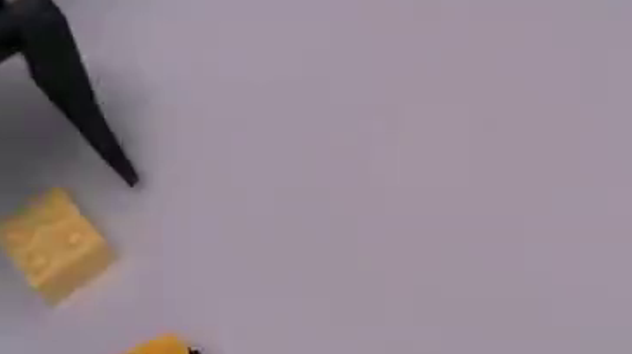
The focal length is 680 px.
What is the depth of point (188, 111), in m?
0.341
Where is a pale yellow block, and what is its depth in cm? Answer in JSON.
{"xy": [56, 247], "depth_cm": 28.0}
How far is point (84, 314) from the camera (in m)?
0.282
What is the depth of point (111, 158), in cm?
30.0
